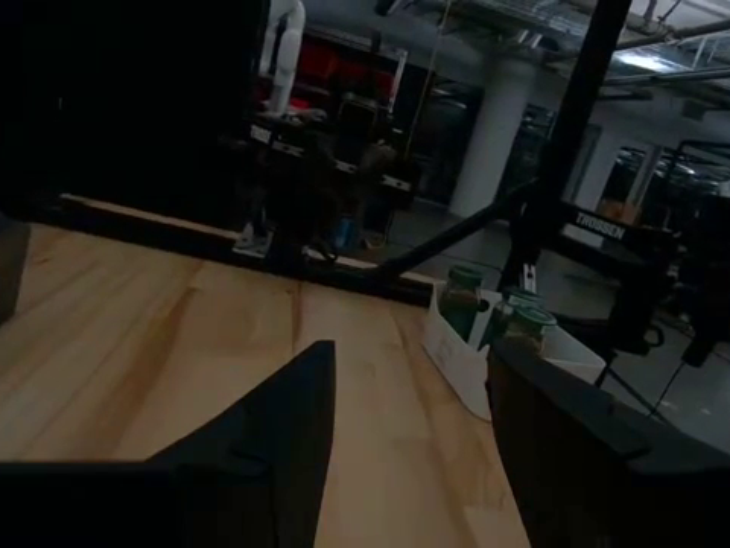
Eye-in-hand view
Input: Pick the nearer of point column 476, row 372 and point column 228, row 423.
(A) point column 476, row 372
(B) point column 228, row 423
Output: B
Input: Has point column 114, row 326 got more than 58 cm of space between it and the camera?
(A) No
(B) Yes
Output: A
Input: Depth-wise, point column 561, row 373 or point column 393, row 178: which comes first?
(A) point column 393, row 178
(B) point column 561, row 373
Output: B
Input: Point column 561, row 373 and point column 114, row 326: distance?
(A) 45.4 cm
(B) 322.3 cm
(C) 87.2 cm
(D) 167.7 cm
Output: A
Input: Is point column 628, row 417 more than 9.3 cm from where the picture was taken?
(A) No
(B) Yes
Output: A
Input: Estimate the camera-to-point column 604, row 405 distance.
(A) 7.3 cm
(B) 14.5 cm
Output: A
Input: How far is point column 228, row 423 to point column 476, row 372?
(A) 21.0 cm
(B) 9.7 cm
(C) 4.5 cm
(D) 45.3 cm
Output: D
